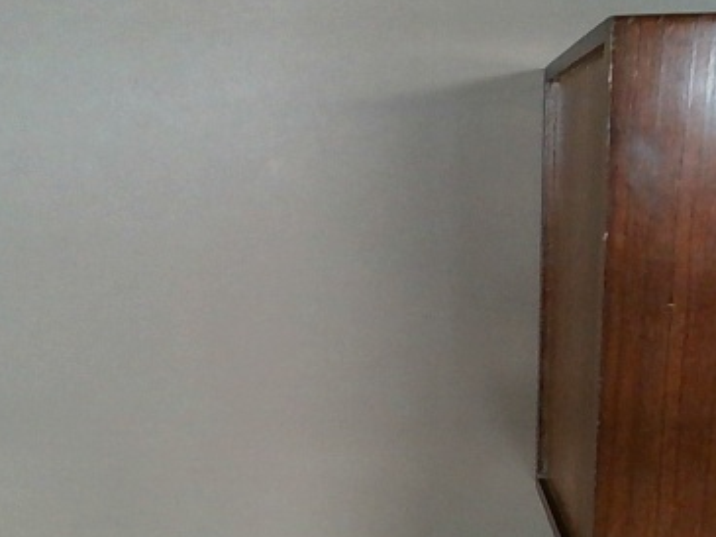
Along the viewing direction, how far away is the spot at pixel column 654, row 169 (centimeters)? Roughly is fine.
The spot at pixel column 654, row 169 sits about 40 centimetres away.
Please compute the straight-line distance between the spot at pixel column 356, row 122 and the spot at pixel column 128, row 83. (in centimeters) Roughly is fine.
Estimated: 19 centimetres.
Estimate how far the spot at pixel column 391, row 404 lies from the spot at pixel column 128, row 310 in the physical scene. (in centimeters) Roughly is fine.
I'd say 24 centimetres.
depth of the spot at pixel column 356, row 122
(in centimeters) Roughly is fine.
It's 61 centimetres away.
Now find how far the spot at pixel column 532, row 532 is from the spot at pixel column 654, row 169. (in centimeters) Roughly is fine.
Best guess: 38 centimetres.
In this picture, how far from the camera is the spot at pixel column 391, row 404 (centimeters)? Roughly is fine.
Depth: 64 centimetres.
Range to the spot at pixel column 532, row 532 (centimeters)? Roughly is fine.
Somewhere near 65 centimetres.
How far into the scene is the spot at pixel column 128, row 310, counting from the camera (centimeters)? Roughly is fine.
Roughly 65 centimetres from the viewpoint.
